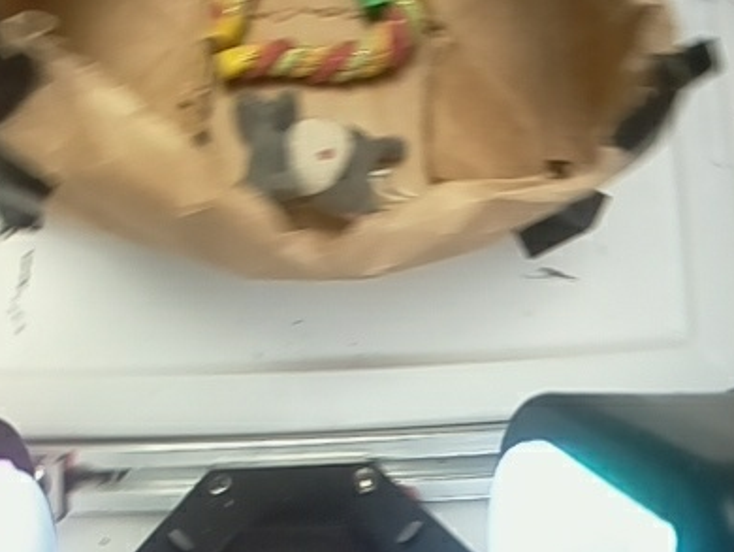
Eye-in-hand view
Q: depth from camera for the spot at (149,187)
No need to be exact.
A: It's 0.15 m away.
Q: distance from the spot at (130,140) to the spot at (140,40)? No need to be exact.
A: About 0.14 m, straight-line.
Q: Pick the nearer of the spot at (648,245) and the spot at (130,140).
A: The spot at (130,140) is nearer.
